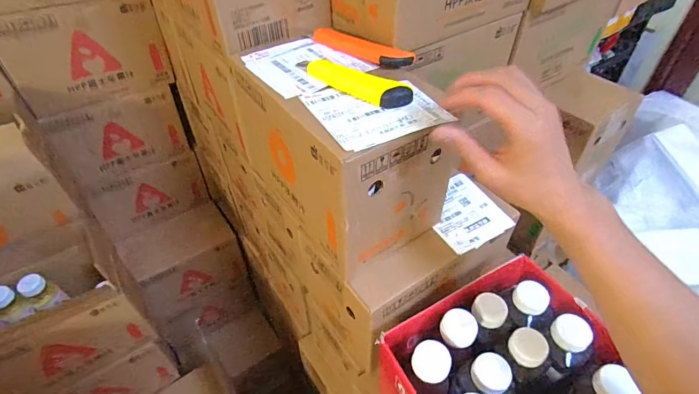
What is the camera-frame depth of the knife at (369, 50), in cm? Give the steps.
Opposite edges: (312, 34), (411, 64)
Real span parallel to the image plane ≈ 13.2 cm
Apparent span = √((411 − 312)² + (64 − 34)²) = 103 px
Focal length ≈ 390 px
Depth = focal length × real span ÷ apparent span = 390 × 13.2 ÷ 103 = 50.0 cm
